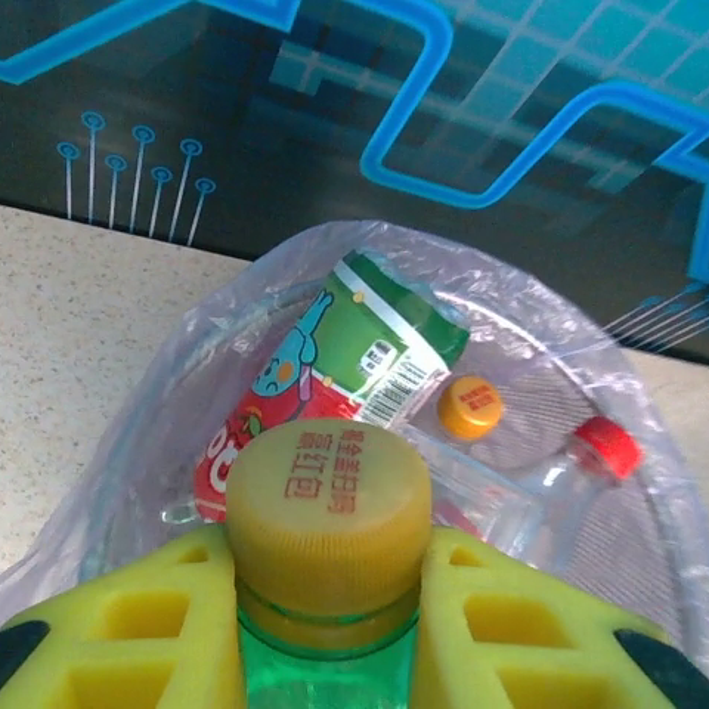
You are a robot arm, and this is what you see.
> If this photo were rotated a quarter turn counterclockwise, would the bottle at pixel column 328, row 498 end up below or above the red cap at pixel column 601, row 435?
below
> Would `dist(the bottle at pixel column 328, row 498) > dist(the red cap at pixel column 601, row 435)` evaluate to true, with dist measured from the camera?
no
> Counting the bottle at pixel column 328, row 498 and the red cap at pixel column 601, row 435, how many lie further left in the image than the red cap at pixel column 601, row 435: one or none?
one
